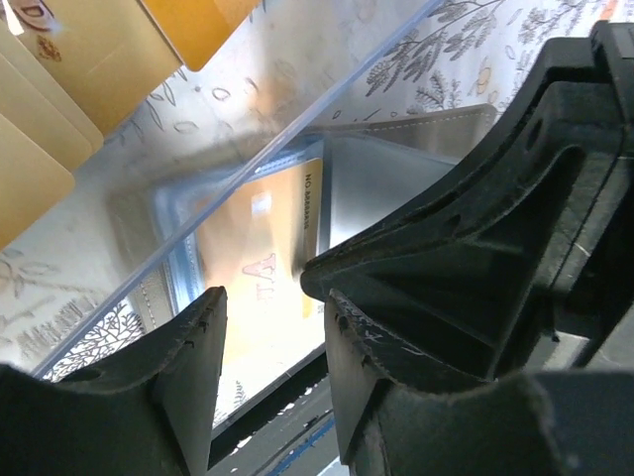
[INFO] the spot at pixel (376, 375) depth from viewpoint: 0.073 m
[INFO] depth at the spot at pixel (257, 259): 0.171 m
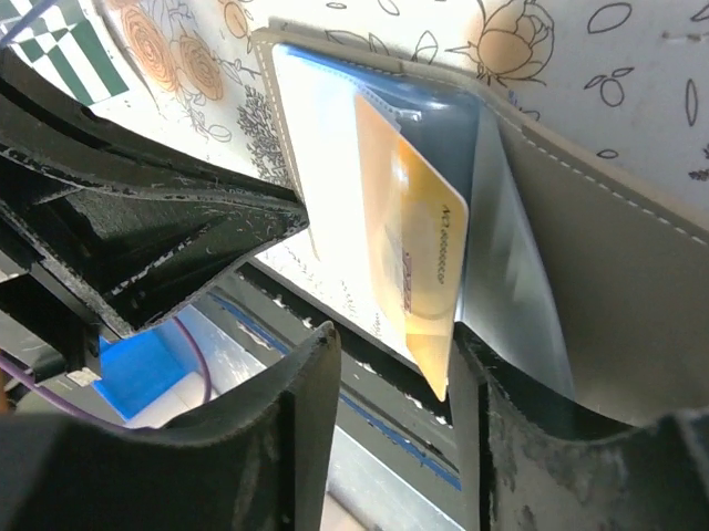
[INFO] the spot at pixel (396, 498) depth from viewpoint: 0.386 m
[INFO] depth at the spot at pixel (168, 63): 0.221 m
